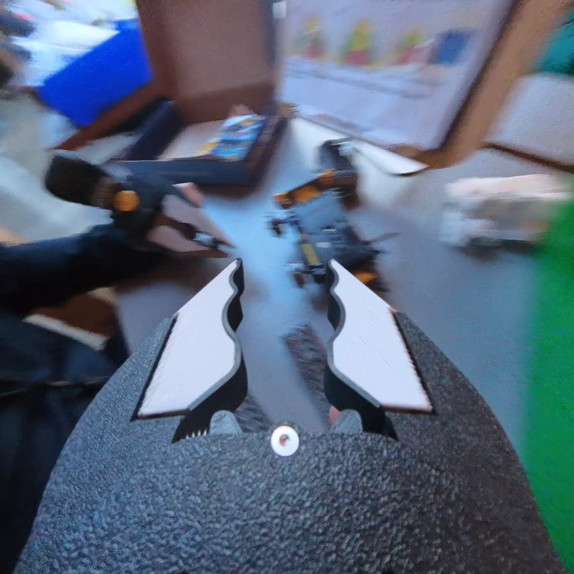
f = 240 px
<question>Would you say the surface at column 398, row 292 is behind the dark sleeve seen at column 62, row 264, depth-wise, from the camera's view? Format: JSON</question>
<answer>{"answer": false}</answer>
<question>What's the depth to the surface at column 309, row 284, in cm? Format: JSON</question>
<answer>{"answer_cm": 31.9}</answer>
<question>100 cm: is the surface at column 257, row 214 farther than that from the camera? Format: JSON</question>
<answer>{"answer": false}</answer>
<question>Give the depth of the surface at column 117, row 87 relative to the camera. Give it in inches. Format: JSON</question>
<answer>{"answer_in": 24.8}</answer>
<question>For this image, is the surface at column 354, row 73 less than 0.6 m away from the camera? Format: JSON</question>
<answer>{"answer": true}</answer>
